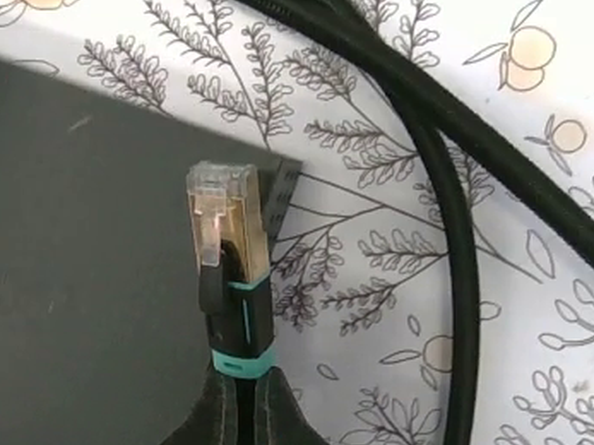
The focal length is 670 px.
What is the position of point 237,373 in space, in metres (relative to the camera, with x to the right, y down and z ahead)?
(-0.012, 0.031, 0.133)

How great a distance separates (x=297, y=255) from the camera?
16.3 centimetres

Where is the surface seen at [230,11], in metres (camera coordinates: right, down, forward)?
(-0.016, -0.050, 0.164)

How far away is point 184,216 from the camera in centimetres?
15.4

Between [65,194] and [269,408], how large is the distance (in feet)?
0.260

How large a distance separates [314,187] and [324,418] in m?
0.056

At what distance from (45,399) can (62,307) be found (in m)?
0.023

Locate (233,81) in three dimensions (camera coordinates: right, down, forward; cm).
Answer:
(-1.5, -3.3, 16.5)

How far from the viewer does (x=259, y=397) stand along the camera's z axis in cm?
11.8

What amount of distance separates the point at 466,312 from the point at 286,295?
0.042 m

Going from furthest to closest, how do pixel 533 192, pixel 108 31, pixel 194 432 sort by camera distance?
pixel 108 31
pixel 533 192
pixel 194 432

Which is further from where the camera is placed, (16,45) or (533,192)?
(16,45)

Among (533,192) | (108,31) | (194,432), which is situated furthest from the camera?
(108,31)

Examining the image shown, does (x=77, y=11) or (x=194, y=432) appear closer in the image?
(x=194, y=432)

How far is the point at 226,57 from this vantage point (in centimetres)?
16.5

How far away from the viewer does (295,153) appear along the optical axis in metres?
0.162

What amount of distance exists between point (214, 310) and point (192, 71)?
0.066 metres

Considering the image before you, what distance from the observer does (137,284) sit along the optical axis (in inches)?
6.09

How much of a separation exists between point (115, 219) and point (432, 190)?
0.073m

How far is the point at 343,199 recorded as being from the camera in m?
0.160

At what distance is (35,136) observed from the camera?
0.163 metres

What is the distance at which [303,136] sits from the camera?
162 mm

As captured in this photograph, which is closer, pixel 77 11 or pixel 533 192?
pixel 533 192
